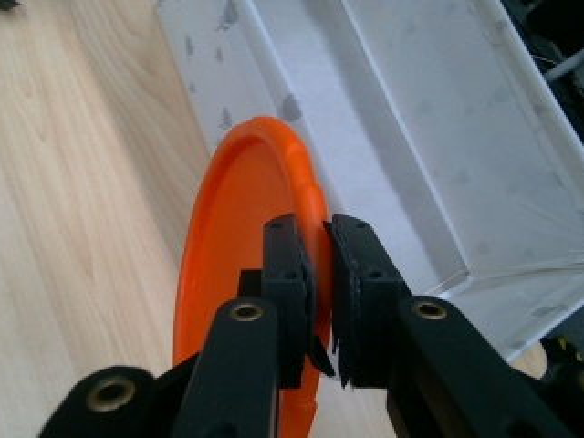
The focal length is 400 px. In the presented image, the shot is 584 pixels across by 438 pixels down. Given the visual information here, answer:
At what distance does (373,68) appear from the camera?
0.56m

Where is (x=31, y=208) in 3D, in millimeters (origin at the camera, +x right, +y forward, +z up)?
(-245, 365, 9)

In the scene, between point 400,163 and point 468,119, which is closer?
point 468,119

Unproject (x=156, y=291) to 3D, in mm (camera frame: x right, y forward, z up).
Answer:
(-134, 386, -71)

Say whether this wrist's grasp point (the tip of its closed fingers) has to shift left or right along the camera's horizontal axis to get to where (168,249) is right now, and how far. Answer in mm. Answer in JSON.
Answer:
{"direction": "left", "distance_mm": 132}

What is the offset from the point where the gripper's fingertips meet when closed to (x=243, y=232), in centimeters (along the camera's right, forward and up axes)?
(-3.1, 9.0, 0.2)

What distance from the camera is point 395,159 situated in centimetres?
53.3

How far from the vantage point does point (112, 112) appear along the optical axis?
416mm

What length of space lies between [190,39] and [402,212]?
1.058 ft

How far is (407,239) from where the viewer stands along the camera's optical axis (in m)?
0.51

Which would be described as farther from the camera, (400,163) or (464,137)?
(400,163)

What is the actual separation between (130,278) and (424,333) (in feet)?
1.20

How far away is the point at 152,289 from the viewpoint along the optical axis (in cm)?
38.5

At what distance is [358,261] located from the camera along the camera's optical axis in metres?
0.09

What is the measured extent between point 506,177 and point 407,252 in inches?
5.54

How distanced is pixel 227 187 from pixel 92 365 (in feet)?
0.82

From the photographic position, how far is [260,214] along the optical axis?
0.19 m

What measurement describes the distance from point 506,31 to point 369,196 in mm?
222

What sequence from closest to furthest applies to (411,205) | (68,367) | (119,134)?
1. (68,367)
2. (119,134)
3. (411,205)

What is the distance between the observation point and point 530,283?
422mm

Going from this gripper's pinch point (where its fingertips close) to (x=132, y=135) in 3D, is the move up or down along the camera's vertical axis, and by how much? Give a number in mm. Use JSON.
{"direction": "up", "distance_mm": 97}

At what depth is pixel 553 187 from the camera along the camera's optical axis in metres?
0.41

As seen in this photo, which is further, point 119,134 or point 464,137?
point 464,137

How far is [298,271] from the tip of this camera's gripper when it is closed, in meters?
0.03

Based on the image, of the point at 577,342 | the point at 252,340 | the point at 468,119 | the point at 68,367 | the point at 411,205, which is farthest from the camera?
the point at 577,342

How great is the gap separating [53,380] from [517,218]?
499mm

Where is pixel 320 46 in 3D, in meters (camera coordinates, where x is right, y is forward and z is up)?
(0.038, 0.537, 0.233)
